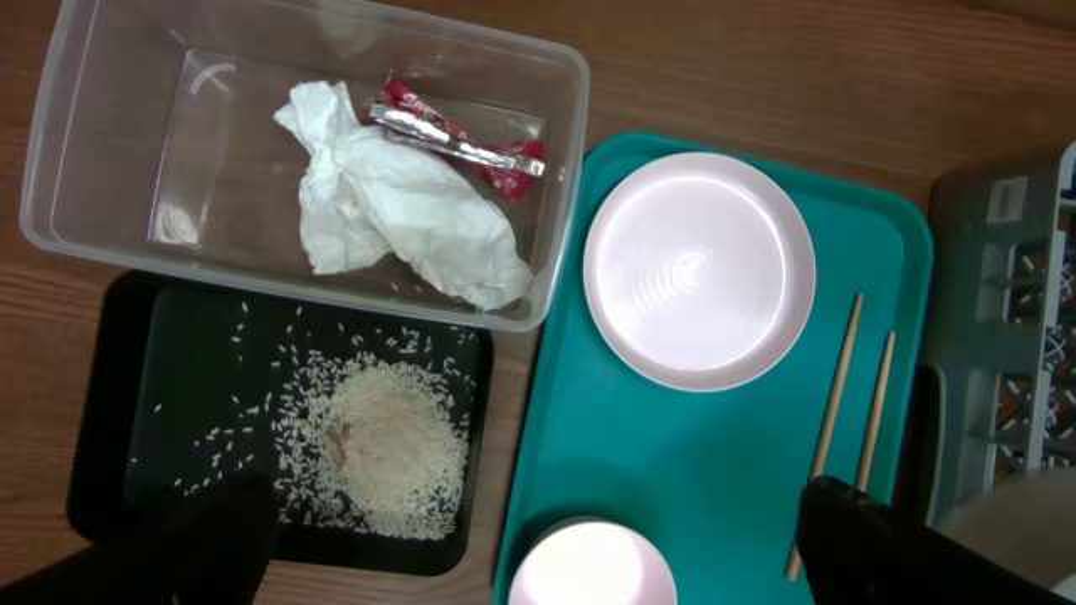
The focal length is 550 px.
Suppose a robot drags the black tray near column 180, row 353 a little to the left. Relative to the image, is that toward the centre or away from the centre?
Away from the centre

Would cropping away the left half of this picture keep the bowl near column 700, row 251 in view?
Yes

